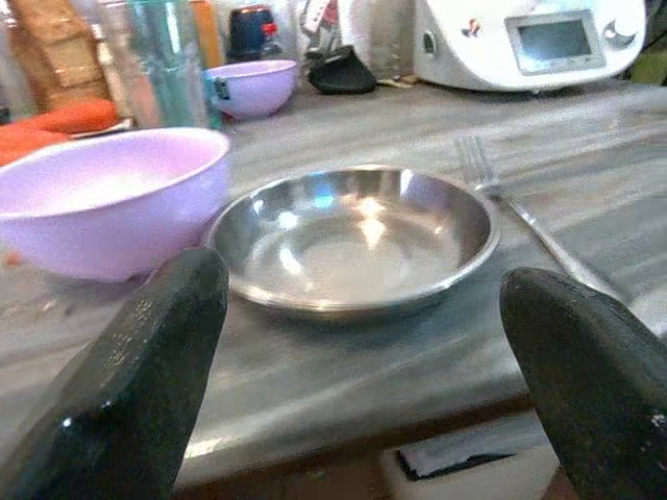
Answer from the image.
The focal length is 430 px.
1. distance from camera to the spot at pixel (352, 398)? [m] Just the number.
0.167
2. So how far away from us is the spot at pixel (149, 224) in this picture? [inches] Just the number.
8.4
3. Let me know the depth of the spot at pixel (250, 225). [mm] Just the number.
258
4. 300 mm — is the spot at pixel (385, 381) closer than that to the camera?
Yes.
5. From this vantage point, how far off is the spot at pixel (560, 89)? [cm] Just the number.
58.0
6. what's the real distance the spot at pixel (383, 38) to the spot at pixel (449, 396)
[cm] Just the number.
71.0
